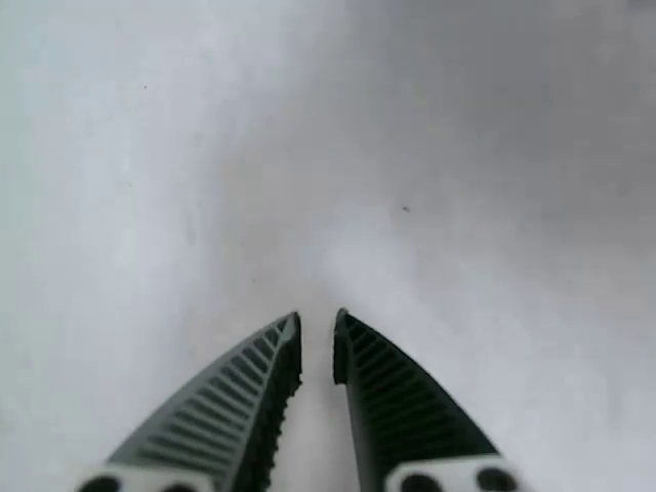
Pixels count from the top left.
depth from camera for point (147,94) The camera is 18.5cm from point (147,94).
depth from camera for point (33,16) The camera is 22.4cm from point (33,16).
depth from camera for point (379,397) The camera is 9.6cm from point (379,397).
